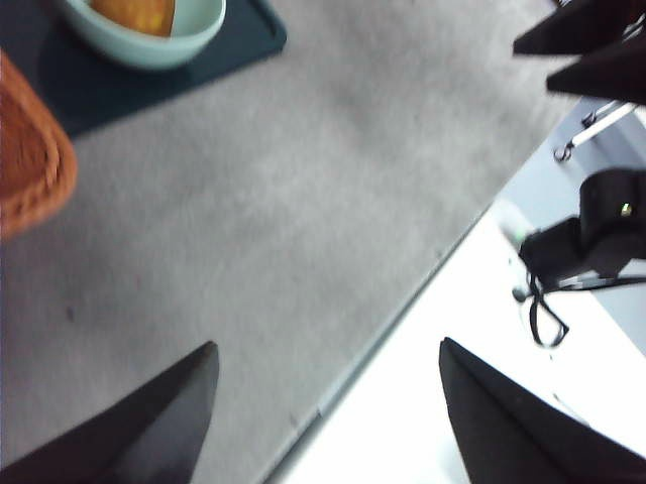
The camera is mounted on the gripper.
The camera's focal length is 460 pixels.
**I'm trying to aim at the bowl located at <198, 20> — tell me the sideways and up/down shift. A rough figure will do. Reply in plain English.**
Getting the TCP in line with the bowl located at <198, 20> takes 11 cm to the left and 11 cm up.

**Figure out the three-component gripper-frame offset to the dark tray located at <88, 91>. A rough figure will do. Reply in plain English.**
The end effector reaches the dark tray located at <88, 91> with its fingertips after moving 17 cm to the left, 6 cm up and 24 cm forward.

**How far must the jaws travel forward to reach the level of the bowl located at <198, 20>? A rough figure will do. Reply in plain English.**
Ignoring sideways offset, the bowl located at <198, 20> is ahead of the fingertips along the gripper's pointing direction by 31 cm.

